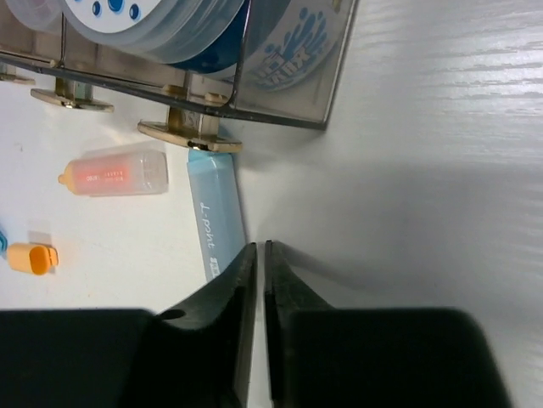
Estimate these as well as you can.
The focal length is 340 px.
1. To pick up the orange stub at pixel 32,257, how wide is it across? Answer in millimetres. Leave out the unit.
23
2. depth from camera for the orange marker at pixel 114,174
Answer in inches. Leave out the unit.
7.2
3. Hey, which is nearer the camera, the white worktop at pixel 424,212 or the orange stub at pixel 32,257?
white worktop
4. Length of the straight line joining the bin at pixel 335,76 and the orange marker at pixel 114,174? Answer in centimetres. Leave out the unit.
12.9
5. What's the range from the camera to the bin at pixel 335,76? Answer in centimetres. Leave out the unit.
12.5
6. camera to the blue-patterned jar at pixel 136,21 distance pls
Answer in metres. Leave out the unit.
0.075
